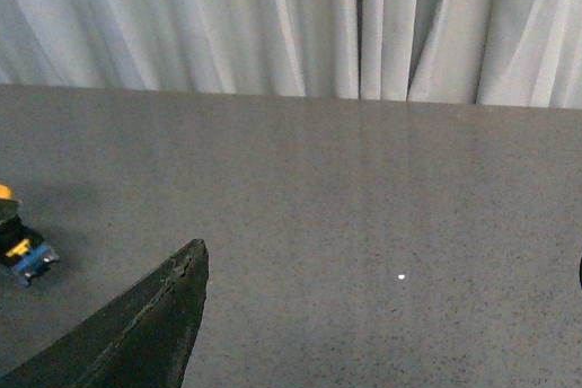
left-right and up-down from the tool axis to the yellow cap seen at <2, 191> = 0.310 meters to the left, 0.146 meters down.
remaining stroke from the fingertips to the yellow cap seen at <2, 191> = 0.234 meters.
